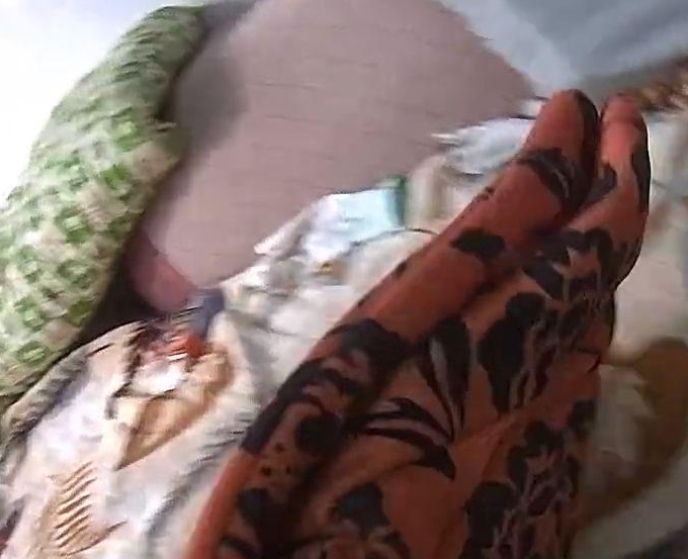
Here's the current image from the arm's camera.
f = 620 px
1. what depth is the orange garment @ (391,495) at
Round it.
10cm, roughly.
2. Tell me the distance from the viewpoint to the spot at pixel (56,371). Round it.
I'd say 72cm.
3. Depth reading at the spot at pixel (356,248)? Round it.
Somewhere near 57cm.
